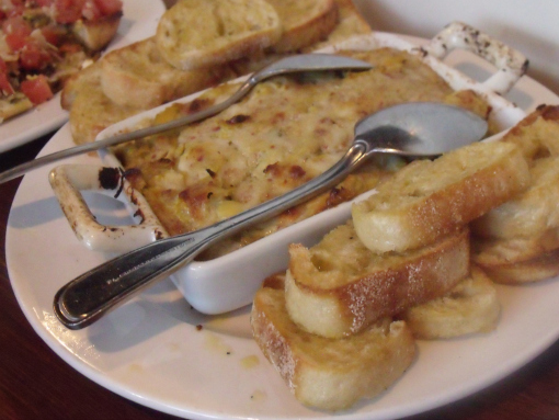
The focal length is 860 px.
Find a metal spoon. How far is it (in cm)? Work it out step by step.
Location: (185, 247)
Edges: (57, 313), (461, 109)
Span in the image = sqrt((461 - 57)^2 + (313 - 109)^2) = 453 px
True span: about 21.0 cm
Distance = focal length * true span / span in the image = 860 * 21.0 / 453 = 39.9 cm
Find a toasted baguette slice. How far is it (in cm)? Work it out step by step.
Location: (366, 280)
Edges: (287, 295), (467, 260)
Span in the image = sqrt((467 - 287)^2 + (295 - 260)^2) = 183 px
True span: about 7.8 cm
Distance = focal length * true span / span in the image = 860 * 7.8 / 183 = 36.7 cm
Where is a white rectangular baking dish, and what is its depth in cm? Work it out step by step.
Location: (271, 249)
Edges: (93, 249), (524, 58)
Span in the image = sqrt((524 - 93)^2 + (249 - 58)^2) = 471 px
True span: about 21.7 cm
Distance = focal length * true span / span in the image = 860 * 21.7 / 471 = 39.6 cm
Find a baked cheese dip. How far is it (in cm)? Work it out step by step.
Location: (274, 144)
Edges: (143, 193), (471, 91)
Span in the image = sqrt((471 - 143)^2 + (193 - 91)^2) = 343 px
True span: about 17.7 cm
Distance = focal length * true span / span in the image = 860 * 17.7 / 343 = 44.4 cm
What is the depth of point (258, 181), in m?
0.42
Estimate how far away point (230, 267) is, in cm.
38.3
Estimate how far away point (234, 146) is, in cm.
44.4
